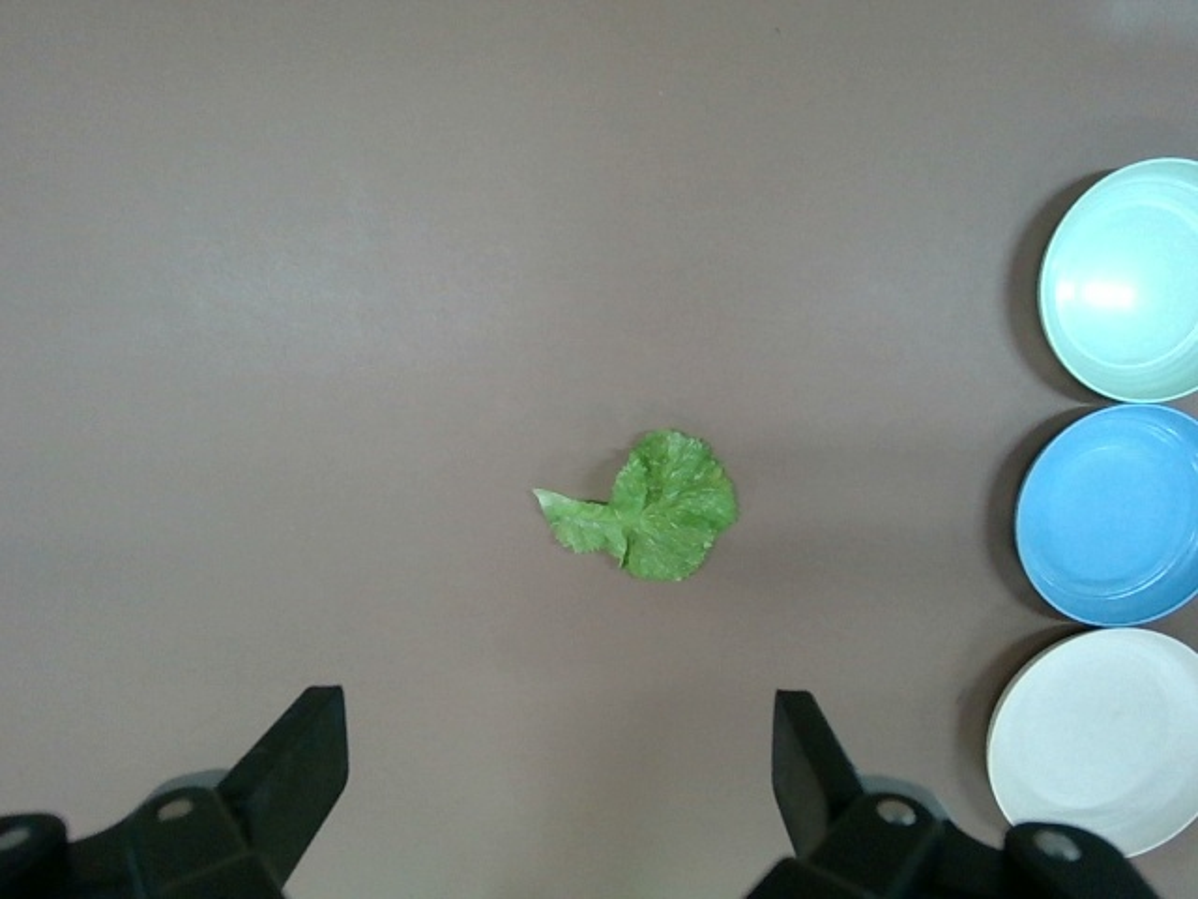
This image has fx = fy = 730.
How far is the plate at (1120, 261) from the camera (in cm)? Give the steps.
True span ~ 18.5 cm
Edge pixels: (1118, 171), (1118, 397)
Span in pixels = 397 - 171 = 226 px
Distance = focal length * true span / span in pixels = 730 * 18.5 / 226 = 59.8 cm
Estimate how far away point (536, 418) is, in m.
0.61
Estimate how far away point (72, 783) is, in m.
0.63
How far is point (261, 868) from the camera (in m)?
0.09
